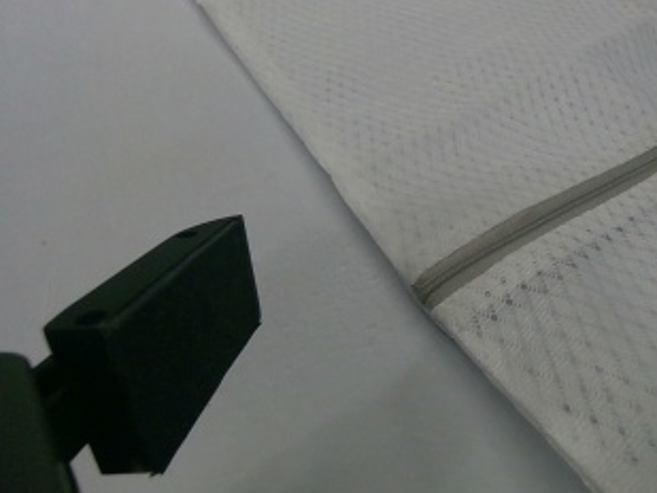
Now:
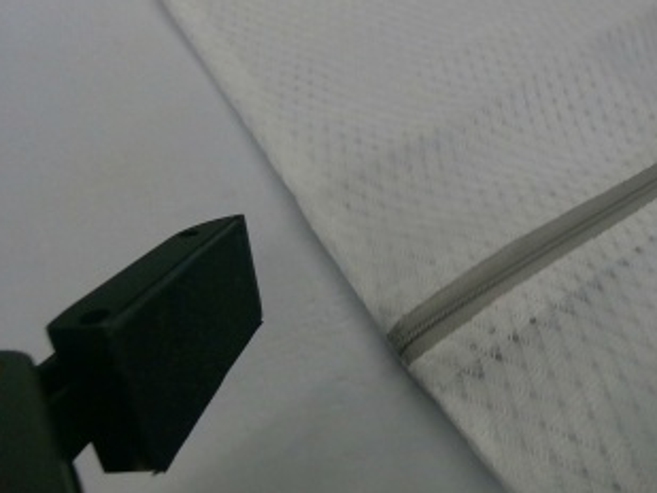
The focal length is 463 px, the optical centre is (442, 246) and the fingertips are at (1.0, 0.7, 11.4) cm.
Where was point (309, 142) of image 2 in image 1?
[341, 133]
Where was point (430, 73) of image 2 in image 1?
[446, 77]
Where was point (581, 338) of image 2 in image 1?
[580, 286]
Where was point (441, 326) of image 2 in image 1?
[458, 277]
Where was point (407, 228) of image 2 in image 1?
[428, 201]
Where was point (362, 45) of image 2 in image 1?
[386, 54]
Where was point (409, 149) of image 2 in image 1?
[429, 139]
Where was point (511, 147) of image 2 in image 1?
[518, 138]
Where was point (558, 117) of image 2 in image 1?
[559, 113]
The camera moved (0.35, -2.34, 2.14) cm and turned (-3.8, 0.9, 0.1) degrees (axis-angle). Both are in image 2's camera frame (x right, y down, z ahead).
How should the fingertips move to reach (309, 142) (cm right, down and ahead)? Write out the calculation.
In image 1: (341, 133)
Lens distortion: small
Without the rotation = (341, 133) rotated by (3.8, -0.9, -0.1) degrees = (331, 100)
Parallax in y = 100 - 142 = -42 px
Pixels from centre = 100 - 246 = -146 px
Depth = (focal length × move down - pixels from centre × move ahead) / parallax = (463 × (-2.34) - (-146) × 2.14) / (-42) = (-1083.42 - (-312.44)) / (-42) = -770.98 / (-42) = 18.4 cm
Right of the camera = (x - centre x) × depth / focal length = (309 - 442) × 18.4 / 463 = -5.3 cm
Down from the camera = (y - centre y) × depth / focal length = (142 - 246) × 18.4 / 463 = -4.1 cm
Offset = (right, down, depth) - fingertips = (-5.3, -4.1, 18.4) - (1.0, 0.7, 11.4) = (-6.3, -4.8, 7.0) cm
Would the fingertips close on that exact spot? no
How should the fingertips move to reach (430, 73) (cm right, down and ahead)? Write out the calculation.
In image 1: (446, 77)
Lens distortion: small
Without the rotation = (446, 77) rotated by (3.8, -0.9, -0.1) degrees = (438, 41)
Parallax in y = 41 - 73 = -32 px
Pixels from centre = 41 - 246 = -205 px
Depth = (focal length × move down - pixels from centre × move ahead) / parallax = (463 × (-2.34) - (-205) × 2.14) / (-32) = (-1083.42 - (-438.7)) / (-32) = -644.72 / (-32) = 20.1 cm
Right of the camera = (x - centre x) × depth / focal length = (430 - 442) × 20.1 / 463 = -0.5 cm
Down from the camera = (y - centre y) × depth / focal length = (73 - 246) × 20.1 / 463 = -7.5 cm
Offset = (right, down, depth) - fingertips = (-0.5, -7.5, 20.1) - (1.0, 0.7, 11.4) = (-1.5, -8.2, 8.7) cm
Would the fingertips close on that exact spot? no
